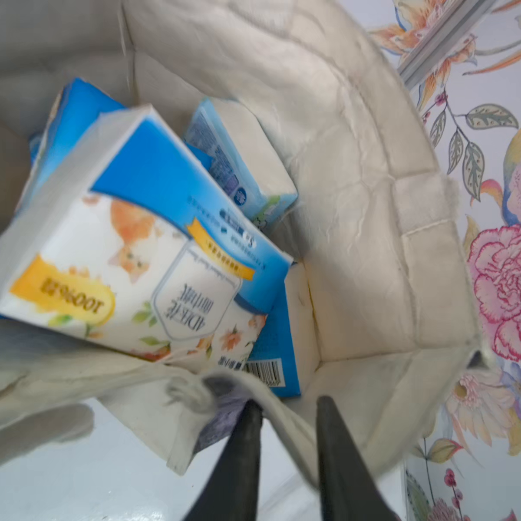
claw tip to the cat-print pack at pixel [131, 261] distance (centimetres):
8.6
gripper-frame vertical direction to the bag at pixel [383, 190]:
up
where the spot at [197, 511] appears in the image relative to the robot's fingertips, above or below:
below
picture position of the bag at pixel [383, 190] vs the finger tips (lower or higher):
higher
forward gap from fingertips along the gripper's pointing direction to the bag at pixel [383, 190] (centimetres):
11.7
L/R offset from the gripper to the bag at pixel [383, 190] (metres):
right 0.058
